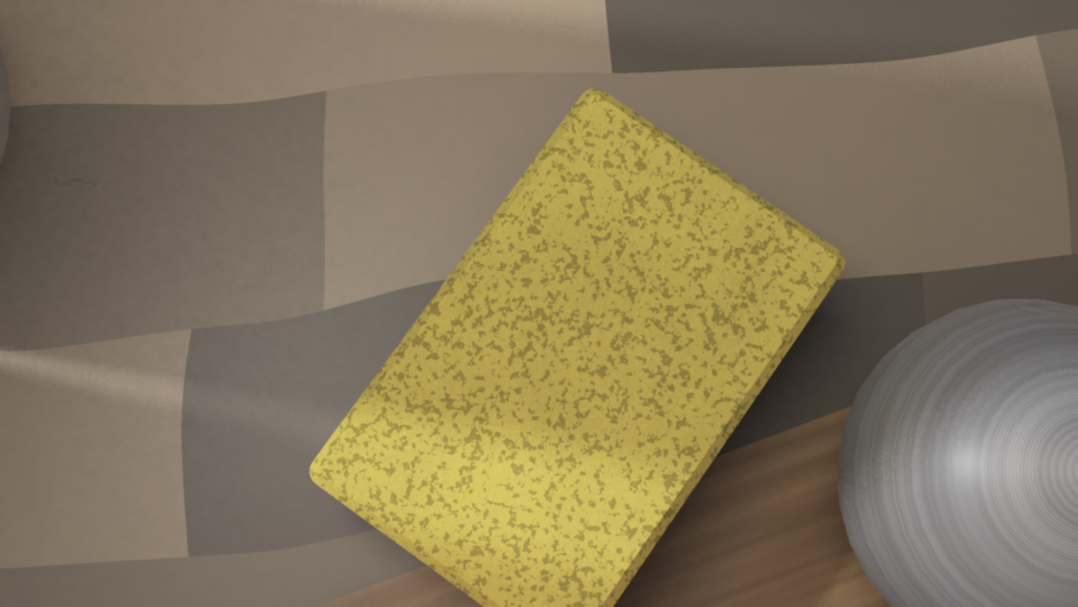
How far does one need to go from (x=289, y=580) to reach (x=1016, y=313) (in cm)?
16.0

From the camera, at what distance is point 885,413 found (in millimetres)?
245

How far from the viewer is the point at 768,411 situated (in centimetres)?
29.6

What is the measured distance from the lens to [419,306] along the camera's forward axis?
30.0 cm

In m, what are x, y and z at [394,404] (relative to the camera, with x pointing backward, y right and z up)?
(-0.256, -0.028, -0.019)

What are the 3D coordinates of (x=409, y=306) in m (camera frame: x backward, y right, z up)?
(-0.300, -0.029, -0.001)

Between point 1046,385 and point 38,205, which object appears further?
point 38,205

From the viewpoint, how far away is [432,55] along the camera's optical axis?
31.0 cm

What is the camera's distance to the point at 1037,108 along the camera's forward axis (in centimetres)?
30.8

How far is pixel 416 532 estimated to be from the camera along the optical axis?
0.828ft

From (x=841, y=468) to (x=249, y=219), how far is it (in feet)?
0.466

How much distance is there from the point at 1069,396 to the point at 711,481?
0.086 m

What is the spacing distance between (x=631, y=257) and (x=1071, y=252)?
0.110 meters

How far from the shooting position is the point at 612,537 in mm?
252

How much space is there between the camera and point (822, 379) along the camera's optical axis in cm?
29.7

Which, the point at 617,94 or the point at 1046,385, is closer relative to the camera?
the point at 1046,385

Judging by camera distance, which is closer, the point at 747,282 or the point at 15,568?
the point at 747,282

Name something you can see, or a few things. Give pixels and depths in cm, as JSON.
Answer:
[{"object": "sponge", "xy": [578, 367], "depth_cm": 25.8}]
